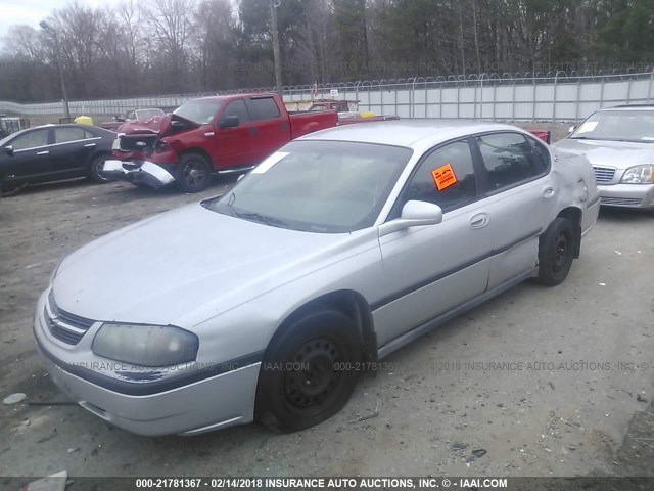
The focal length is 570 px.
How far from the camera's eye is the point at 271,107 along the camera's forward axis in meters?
11.4

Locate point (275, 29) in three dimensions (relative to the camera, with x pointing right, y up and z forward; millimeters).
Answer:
(-2059, 8622, 22625)

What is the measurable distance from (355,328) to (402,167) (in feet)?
3.75

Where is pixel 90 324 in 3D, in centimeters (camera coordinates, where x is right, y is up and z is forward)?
(-117, -39, 280)

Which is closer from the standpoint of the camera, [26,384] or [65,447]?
[65,447]

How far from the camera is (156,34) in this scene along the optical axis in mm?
70125

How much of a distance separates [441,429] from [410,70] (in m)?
49.5

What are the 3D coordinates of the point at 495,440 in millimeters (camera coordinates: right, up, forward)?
(899, -1041, 3033)

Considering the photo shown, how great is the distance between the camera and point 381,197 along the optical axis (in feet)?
11.7

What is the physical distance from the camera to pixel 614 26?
33.6 meters

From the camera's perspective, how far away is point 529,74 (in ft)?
123

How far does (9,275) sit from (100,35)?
75.3 meters

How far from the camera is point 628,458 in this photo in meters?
2.89

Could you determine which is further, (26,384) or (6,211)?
(6,211)

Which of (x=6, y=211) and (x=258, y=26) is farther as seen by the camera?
(x=258, y=26)

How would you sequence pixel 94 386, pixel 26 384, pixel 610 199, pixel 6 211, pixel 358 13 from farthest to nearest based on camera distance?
pixel 358 13, pixel 6 211, pixel 610 199, pixel 26 384, pixel 94 386

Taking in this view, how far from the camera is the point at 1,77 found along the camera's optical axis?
69500 millimetres

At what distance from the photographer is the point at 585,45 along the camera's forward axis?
37625 mm

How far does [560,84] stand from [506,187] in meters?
24.1

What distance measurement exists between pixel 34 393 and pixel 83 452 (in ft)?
2.81

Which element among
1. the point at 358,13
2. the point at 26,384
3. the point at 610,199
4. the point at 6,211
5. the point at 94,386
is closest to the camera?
the point at 94,386

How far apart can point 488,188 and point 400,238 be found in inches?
45.2

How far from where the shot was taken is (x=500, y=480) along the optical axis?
2748mm
